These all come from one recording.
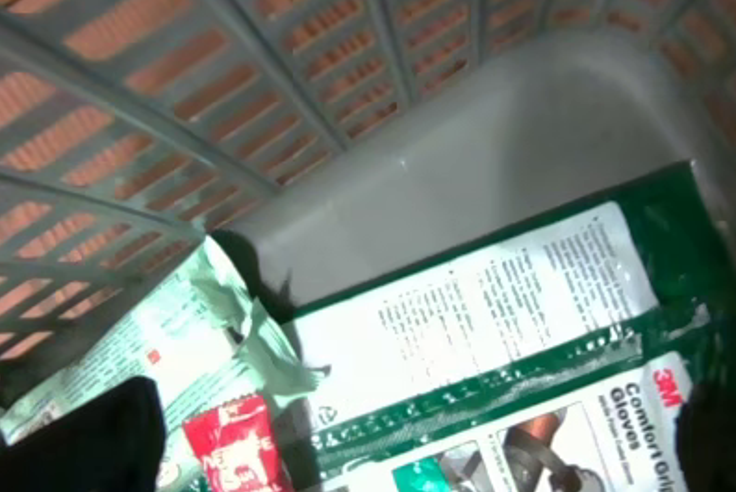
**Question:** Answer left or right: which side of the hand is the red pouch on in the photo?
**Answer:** Left

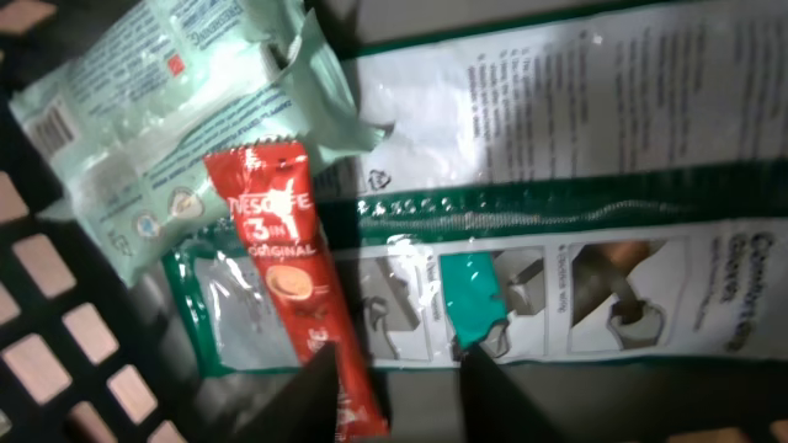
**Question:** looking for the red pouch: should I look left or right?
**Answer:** Left

